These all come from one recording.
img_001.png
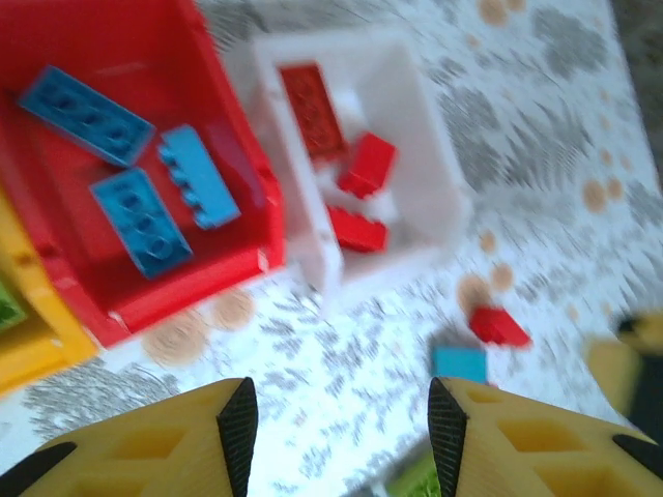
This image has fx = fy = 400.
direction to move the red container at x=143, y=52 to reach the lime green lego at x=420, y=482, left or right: right
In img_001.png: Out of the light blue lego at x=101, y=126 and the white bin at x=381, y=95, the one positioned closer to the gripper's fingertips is the light blue lego.
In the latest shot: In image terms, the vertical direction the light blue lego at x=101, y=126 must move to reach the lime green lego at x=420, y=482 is down.
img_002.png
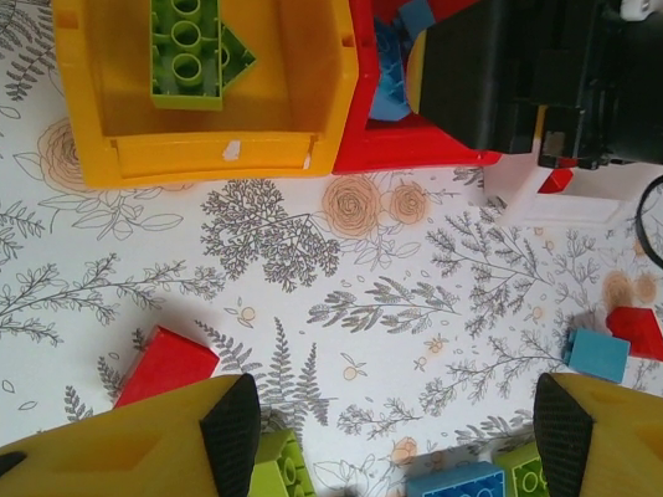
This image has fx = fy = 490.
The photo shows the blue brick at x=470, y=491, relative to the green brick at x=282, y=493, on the right.
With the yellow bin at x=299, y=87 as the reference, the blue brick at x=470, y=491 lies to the right in the picture.
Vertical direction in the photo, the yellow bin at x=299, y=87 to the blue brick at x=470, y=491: down.
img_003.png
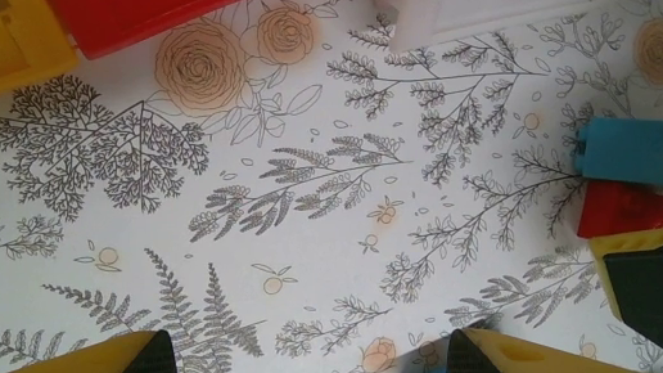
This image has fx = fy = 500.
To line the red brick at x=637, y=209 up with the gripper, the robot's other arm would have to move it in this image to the left.
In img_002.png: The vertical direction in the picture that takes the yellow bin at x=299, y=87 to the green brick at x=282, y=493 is down.
